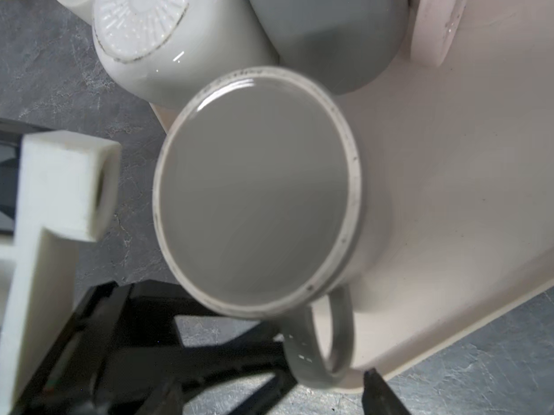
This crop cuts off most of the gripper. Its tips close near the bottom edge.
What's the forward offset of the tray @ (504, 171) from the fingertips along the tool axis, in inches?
around 3.6 in
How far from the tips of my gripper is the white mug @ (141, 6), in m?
around 0.179 m
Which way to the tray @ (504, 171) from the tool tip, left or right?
right
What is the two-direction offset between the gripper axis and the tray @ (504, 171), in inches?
right by 4.9 in, up by 1.5 in
